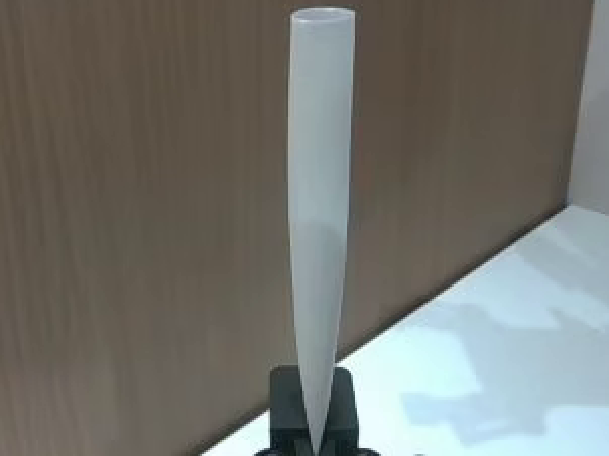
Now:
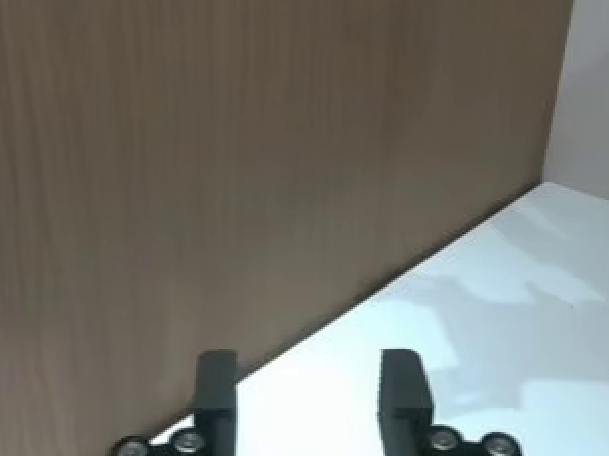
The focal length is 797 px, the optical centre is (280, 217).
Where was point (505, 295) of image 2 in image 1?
[529, 320]
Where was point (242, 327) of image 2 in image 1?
[271, 355]
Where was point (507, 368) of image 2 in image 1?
[531, 393]
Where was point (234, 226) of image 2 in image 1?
[256, 258]
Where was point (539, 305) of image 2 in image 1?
[564, 329]
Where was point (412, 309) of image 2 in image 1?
[434, 336]
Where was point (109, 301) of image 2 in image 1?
[134, 334]
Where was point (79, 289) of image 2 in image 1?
[104, 323]
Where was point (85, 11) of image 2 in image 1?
[104, 58]
